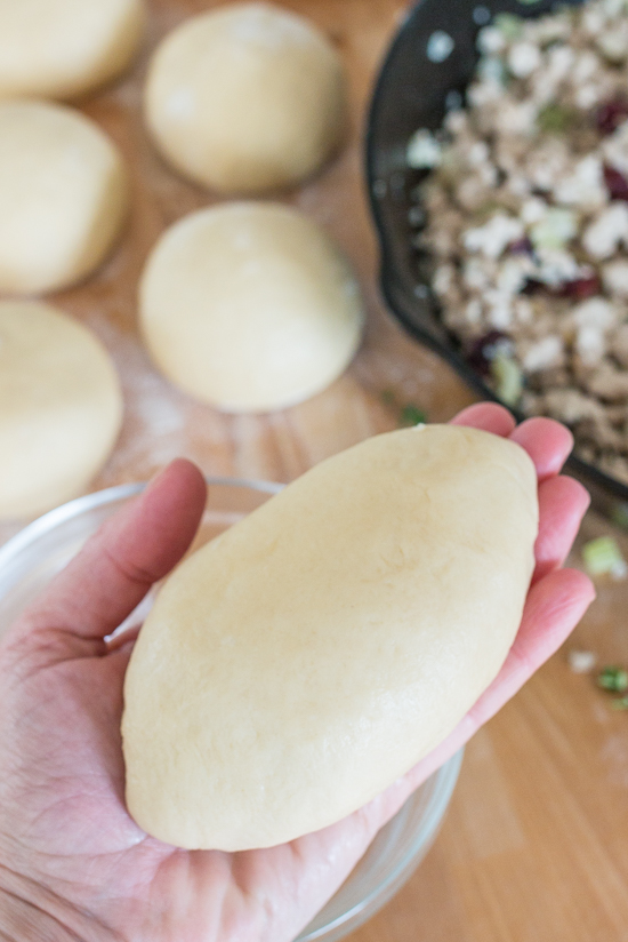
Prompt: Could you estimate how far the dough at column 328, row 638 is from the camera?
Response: It's 274 mm away.

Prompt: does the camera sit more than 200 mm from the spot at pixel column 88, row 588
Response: Yes.

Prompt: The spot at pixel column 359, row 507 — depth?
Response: Depth: 288 mm.

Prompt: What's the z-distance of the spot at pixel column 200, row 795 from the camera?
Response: Close to 278 mm.

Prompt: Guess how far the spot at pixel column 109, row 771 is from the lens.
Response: It's about 310 mm away.

